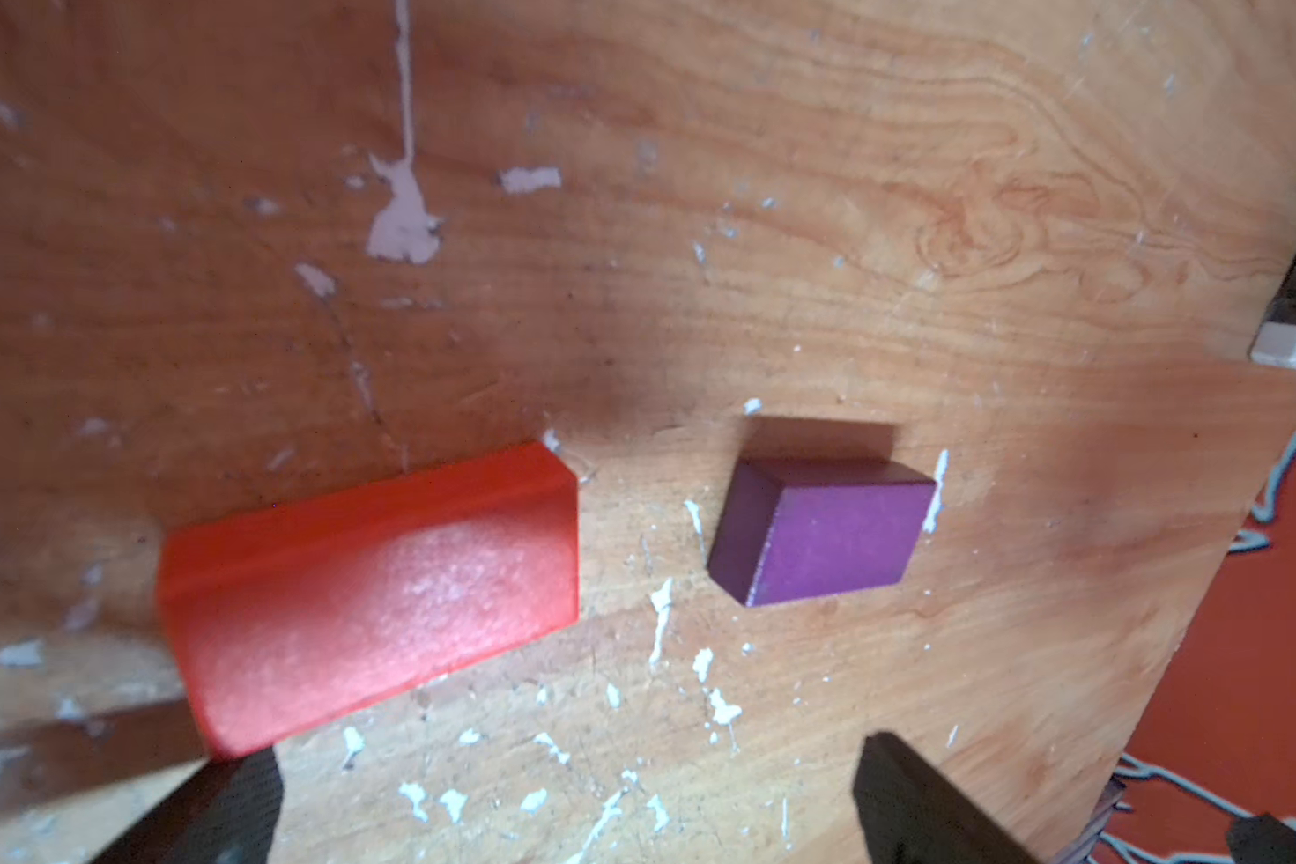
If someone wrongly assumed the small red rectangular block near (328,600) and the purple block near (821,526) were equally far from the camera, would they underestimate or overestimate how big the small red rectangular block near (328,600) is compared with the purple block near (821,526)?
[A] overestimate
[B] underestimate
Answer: [A]
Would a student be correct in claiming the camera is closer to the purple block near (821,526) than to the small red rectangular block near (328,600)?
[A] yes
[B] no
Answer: [B]
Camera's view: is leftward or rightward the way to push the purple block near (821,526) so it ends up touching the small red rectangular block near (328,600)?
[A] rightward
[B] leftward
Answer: [B]
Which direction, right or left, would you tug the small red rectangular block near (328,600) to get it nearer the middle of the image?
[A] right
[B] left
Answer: [A]
